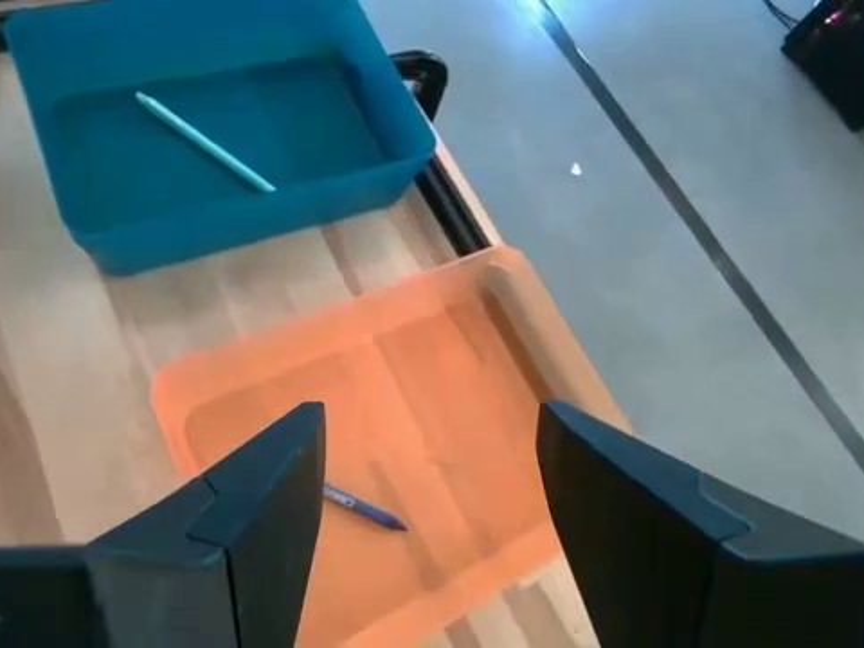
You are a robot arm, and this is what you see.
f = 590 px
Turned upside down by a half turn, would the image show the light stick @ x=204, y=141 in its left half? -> no
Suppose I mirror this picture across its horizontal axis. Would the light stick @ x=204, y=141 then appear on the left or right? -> left
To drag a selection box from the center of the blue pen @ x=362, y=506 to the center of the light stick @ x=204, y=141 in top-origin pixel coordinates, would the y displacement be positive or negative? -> negative
